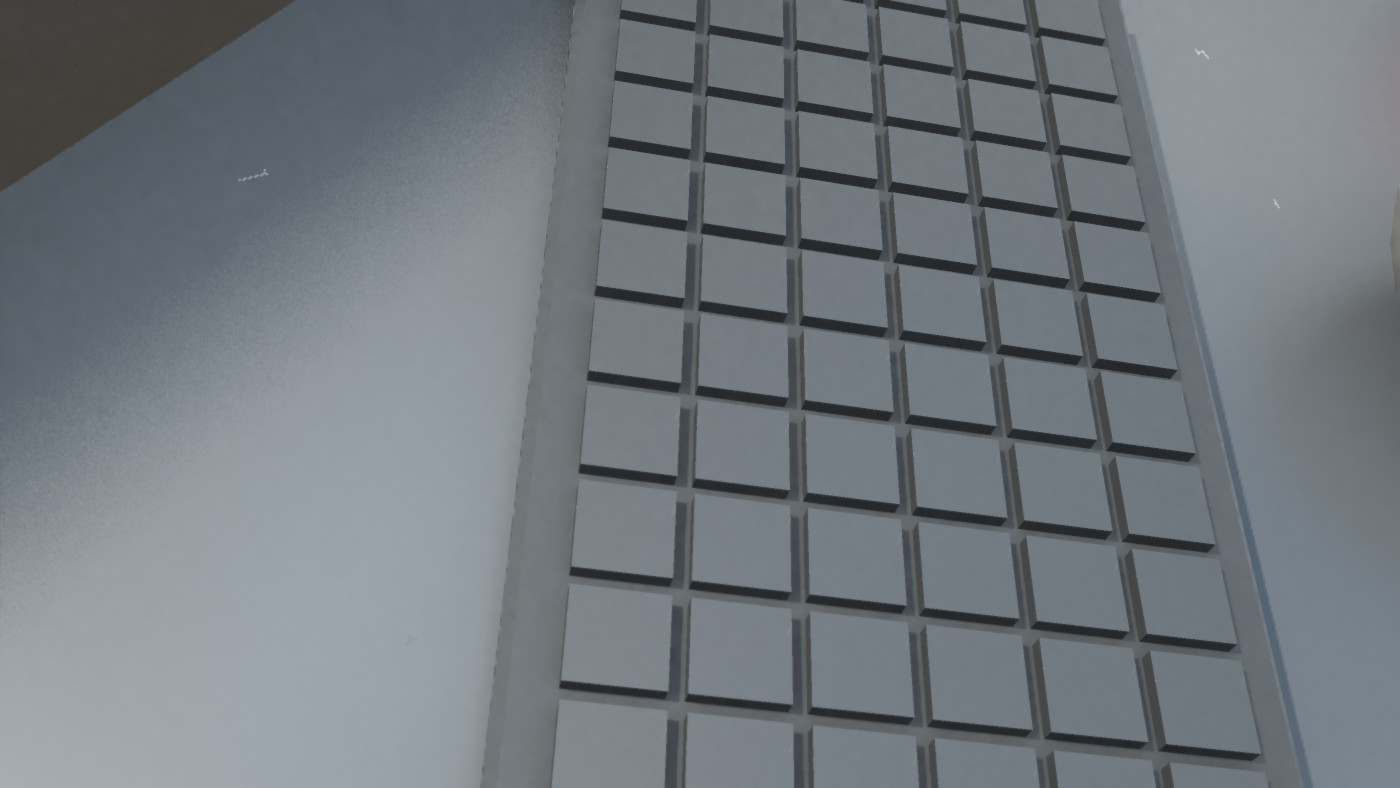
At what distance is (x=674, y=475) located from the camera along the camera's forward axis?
0.233 m

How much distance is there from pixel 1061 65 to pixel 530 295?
133mm

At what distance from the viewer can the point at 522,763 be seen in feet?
0.666

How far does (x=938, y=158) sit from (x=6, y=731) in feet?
0.646

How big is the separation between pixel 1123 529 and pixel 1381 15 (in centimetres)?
21.6

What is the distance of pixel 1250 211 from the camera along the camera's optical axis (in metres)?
0.326

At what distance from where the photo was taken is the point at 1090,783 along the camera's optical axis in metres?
0.215

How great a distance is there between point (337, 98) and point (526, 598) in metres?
0.126

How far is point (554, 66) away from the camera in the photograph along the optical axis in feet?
1.013

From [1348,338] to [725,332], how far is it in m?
0.147

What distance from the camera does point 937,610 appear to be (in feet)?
0.748

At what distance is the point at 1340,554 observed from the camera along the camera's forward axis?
272 millimetres

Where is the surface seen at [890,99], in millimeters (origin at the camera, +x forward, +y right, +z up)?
(298, 40, 62)

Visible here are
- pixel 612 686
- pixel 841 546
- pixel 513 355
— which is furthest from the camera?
pixel 513 355

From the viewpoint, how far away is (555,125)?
29.8cm

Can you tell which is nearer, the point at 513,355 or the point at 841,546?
the point at 841,546

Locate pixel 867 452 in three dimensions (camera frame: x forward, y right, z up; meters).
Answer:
(0.243, 0.029, -0.010)

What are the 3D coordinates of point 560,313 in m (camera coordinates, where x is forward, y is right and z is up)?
(0.252, -0.025, 0.014)

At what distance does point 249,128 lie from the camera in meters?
0.281

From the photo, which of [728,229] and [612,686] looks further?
[728,229]

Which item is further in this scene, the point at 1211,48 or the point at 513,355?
the point at 1211,48

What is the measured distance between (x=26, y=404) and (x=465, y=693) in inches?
3.51

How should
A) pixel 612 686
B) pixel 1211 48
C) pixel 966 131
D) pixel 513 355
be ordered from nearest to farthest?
pixel 612 686, pixel 513 355, pixel 966 131, pixel 1211 48
